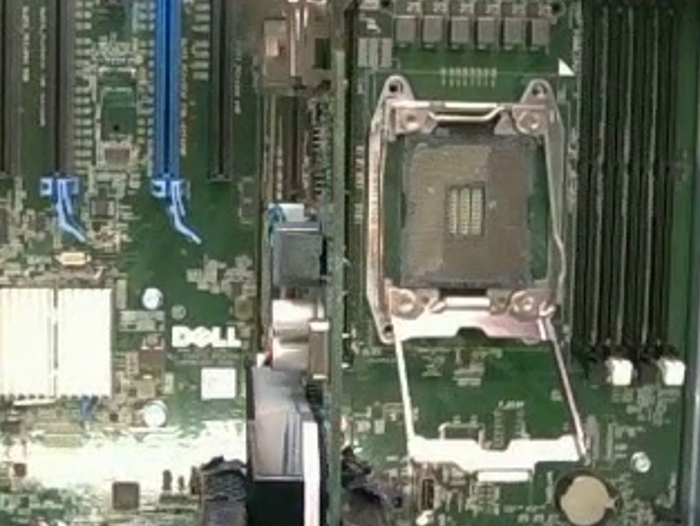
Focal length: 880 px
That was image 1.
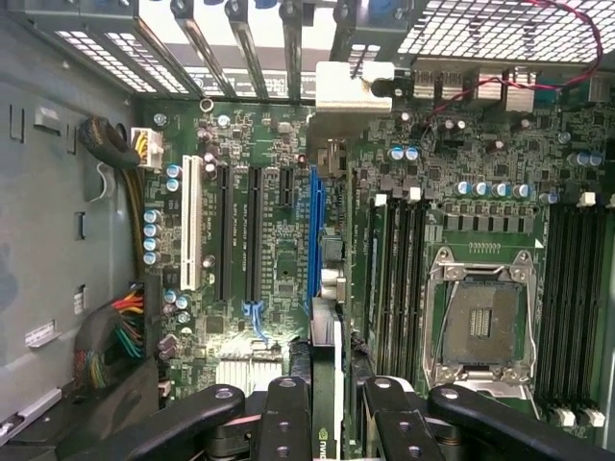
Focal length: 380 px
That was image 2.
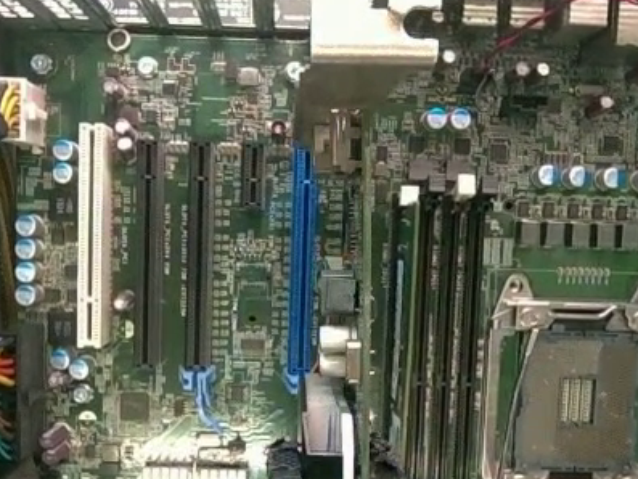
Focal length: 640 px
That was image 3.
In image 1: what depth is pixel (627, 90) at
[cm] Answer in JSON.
{"estimate_cm": 35.3}
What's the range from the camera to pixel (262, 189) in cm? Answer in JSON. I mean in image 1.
{"estimate_cm": 33.5}
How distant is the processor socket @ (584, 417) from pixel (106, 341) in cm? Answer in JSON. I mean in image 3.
{"estimate_cm": 19.7}
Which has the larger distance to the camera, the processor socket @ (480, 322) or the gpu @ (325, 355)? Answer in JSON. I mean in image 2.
{"estimate": "processor socket"}
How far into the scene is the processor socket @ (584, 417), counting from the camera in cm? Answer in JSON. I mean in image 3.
{"estimate_cm": 26.2}
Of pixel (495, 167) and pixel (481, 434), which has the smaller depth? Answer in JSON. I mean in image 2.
{"estimate": "pixel (481, 434)"}
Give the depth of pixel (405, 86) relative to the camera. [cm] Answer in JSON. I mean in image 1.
{"estimate_cm": 34.2}
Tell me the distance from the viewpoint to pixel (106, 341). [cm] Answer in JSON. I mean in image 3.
{"estimate_cm": 24.5}
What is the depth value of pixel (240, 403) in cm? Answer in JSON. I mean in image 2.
{"estimate_cm": 9.5}
